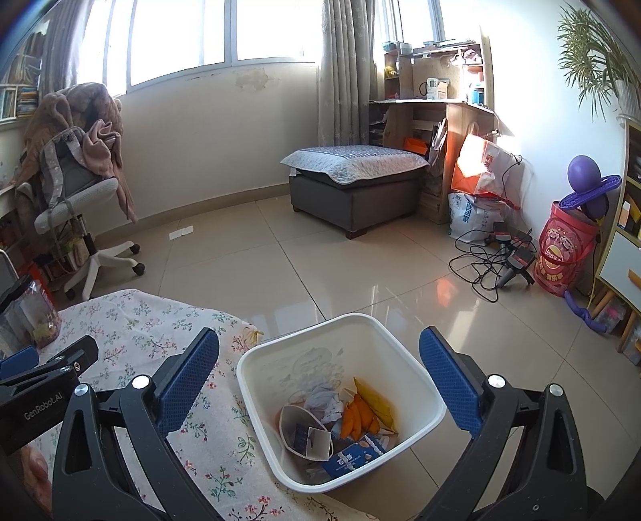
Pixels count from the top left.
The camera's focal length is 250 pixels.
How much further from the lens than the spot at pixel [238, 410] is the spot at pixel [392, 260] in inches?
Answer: 29.4 inches.
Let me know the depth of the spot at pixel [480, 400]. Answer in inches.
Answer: 2.3 inches.
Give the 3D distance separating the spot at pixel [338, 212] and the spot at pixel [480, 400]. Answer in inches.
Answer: 44.8 inches.
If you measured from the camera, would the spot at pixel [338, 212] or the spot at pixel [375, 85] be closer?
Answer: The spot at pixel [338, 212].
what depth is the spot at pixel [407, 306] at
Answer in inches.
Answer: 30.0 inches.
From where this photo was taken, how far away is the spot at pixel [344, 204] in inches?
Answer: 43.0 inches.
